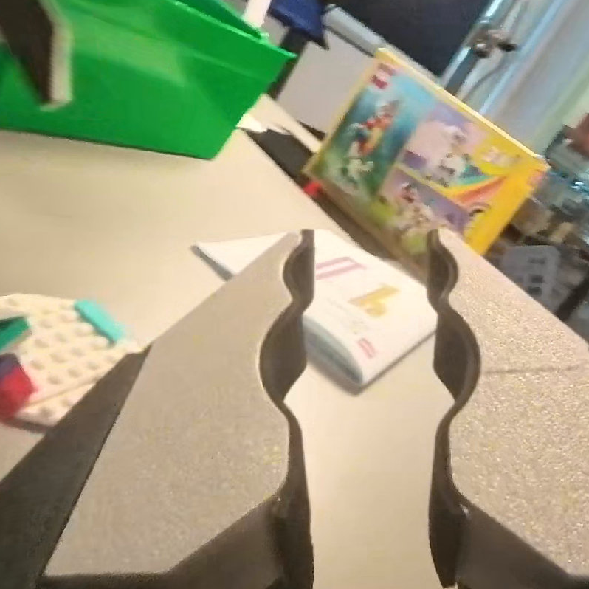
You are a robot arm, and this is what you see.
Prompt: I'd like the distance from the camera to pixel (68,173). Measure in cm.
Response: Around 34.6 cm.

Prompt: how far away is pixel (503,523) from the camera in this shot
Measure in cm.
Response: Around 6.6 cm.

Prompt: What is the distance between the camera and pixel (342,525), in cm?
Response: Around 22.2 cm.

Prompt: what is distance of pixel (358,292) to the camera
Measure in cm.
Response: Around 38.6 cm.

Prompt: If you stretched a string from pixel (250,540) straight to pixel (503,523), how long would it be, in cm?
Response: Around 2.9 cm.

